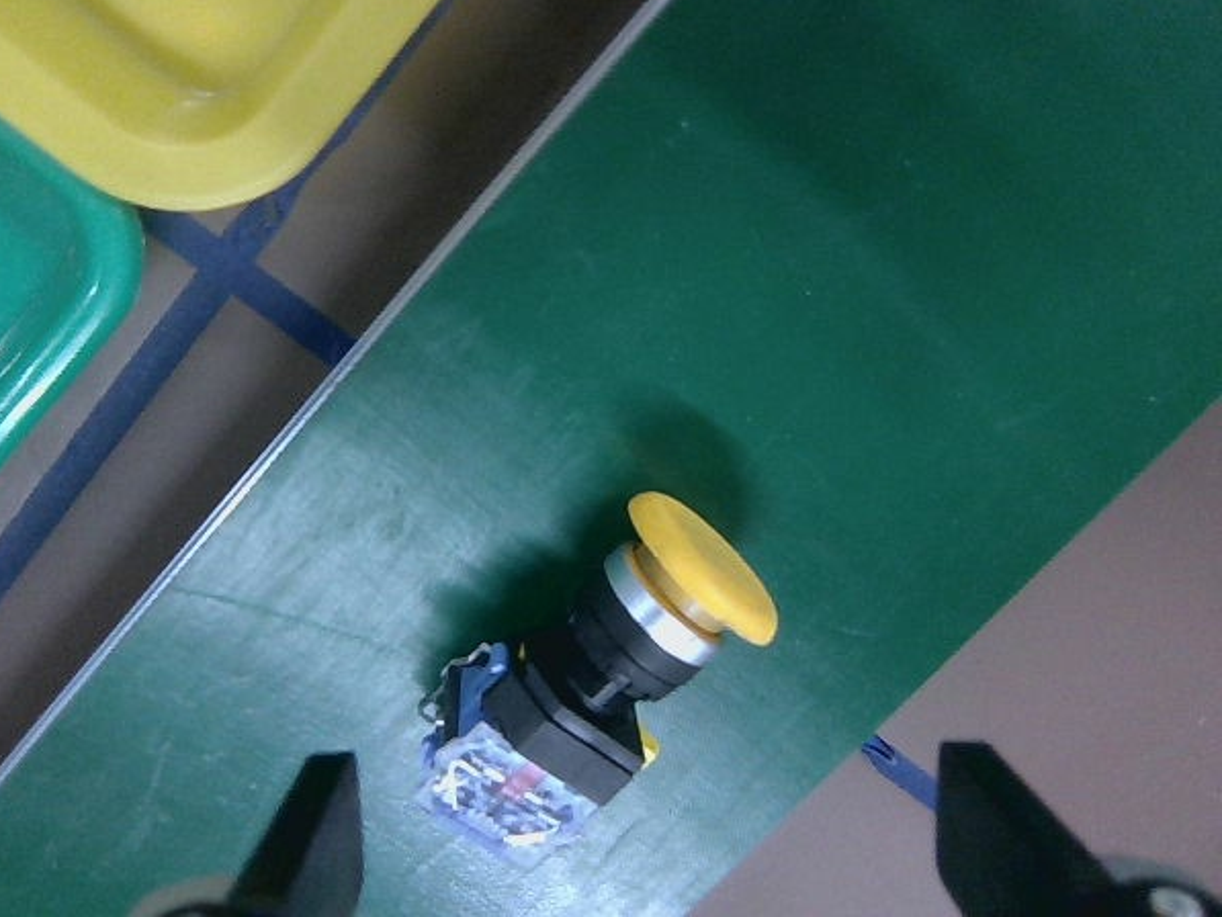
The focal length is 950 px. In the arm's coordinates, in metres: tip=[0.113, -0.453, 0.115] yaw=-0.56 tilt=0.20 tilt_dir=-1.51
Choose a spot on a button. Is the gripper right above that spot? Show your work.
Button: at (598, 670)
Going straight down, the gripper lands at: (610, 668)
Gap right in the image ≈ -0.003 m
Gap up in the image ≈ -0.002 m
Image right, in the arm's axes = (cos(yaw), sin(yaw)) = (cos(-0.56), sin(-0.56)) = (0.847, -0.531)
Image up, in the arm's axes = (-sin(yaw), cos(yaw)) = (0.531, 0.847)
Move = gap right × image right + gap up × image up = -0.003 × (0.847, -0.531) + (-0.002) × (0.531, 0.847) = (-0.004, 0.000) m
Goal = tip + move = (0.113, -0.453) + (-0.004, 0.000) = (0.109, -0.453) m
Length of the move = √((-0.004)² + 0.000²) = 0.004 m
Lined up (within 0.02 m)? 0.004 < 0.02, so yes
